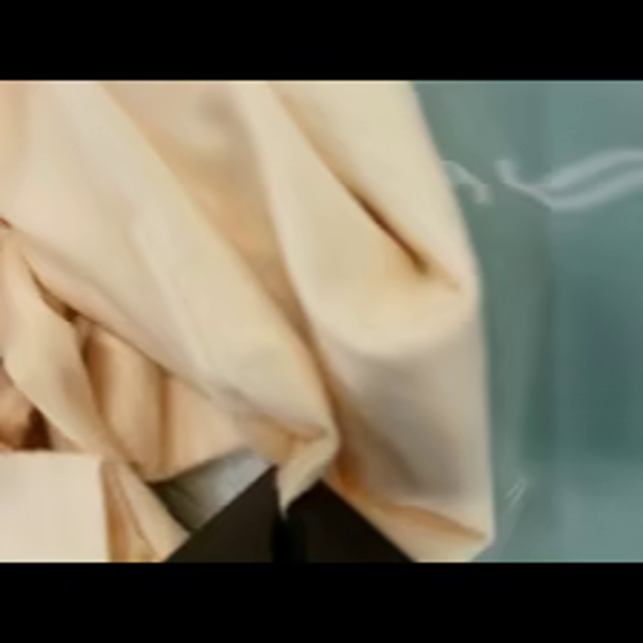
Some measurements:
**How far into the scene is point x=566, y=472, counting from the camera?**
Roughly 14.6cm.

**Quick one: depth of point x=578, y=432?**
14.1cm.

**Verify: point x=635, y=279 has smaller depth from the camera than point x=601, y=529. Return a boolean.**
true

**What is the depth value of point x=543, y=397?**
Roughly 14.3cm from the viewpoint.

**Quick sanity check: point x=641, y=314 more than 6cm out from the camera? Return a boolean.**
true

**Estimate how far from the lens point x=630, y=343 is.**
The camera is 12.7cm from point x=630, y=343.

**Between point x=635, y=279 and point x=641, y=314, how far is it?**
Straight line: 0.7cm.

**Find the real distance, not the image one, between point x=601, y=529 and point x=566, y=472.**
1.5cm or so.

